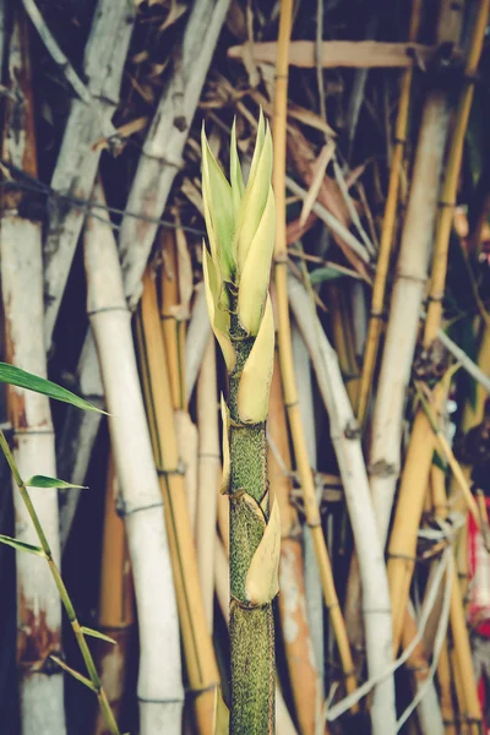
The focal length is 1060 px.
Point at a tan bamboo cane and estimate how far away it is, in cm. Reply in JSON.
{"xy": [178, 511], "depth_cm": 159.6}
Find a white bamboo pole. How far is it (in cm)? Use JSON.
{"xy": [208, 478], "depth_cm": 168.9}
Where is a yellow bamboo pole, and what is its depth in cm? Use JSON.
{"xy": [293, 576], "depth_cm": 168.0}
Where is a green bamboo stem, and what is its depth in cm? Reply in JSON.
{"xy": [240, 557], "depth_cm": 103.6}
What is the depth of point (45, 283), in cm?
158.6
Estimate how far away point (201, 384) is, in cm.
173.7
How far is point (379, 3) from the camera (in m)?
1.82
